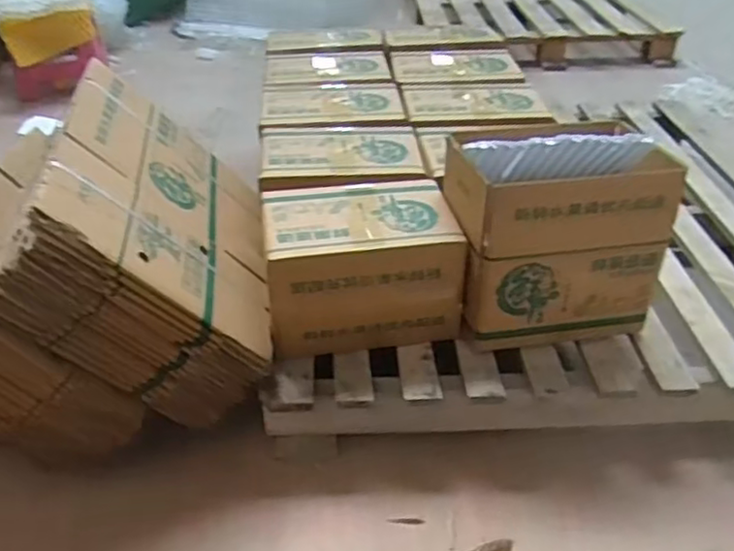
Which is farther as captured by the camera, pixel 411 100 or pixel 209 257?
pixel 411 100

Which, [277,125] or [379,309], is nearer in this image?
[379,309]

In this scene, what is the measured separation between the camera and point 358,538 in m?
0.96

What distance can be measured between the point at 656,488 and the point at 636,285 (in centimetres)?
30.5

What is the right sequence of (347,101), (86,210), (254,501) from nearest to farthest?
1. (86,210)
2. (254,501)
3. (347,101)

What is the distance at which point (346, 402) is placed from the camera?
3.340ft

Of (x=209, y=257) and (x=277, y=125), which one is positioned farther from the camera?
(x=277, y=125)

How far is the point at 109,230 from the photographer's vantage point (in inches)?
34.08

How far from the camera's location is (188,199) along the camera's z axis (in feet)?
3.57

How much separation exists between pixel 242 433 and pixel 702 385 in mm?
735

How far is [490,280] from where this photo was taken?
997 mm

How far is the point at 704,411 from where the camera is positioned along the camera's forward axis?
1054 mm

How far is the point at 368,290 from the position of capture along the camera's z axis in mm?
1021

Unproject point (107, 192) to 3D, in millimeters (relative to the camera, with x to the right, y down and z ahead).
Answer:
(-355, -113, 919)

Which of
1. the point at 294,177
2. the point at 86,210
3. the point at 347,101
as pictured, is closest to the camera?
the point at 86,210

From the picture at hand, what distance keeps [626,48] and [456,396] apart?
1.91 m

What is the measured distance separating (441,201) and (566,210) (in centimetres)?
21.5

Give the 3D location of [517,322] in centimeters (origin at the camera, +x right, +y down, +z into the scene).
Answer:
(23.1, 7.2, 103.2)

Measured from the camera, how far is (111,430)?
3.266ft

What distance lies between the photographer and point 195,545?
953 millimetres

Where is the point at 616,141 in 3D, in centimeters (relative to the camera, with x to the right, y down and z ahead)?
(36.7, -19.8, 98.9)

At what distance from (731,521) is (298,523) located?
2.065ft

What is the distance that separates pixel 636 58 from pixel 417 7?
0.86m
